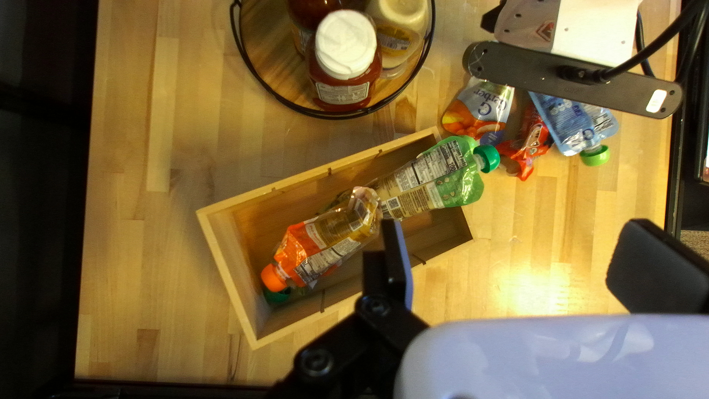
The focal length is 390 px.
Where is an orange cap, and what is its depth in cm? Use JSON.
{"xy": [274, 283], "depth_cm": 42.8}
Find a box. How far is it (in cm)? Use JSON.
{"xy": [245, 222], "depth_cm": 48.5}
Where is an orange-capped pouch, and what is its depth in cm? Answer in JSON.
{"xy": [518, 150], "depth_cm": 48.6}
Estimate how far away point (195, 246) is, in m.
0.495
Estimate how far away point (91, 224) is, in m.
0.488
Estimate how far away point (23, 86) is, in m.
0.582
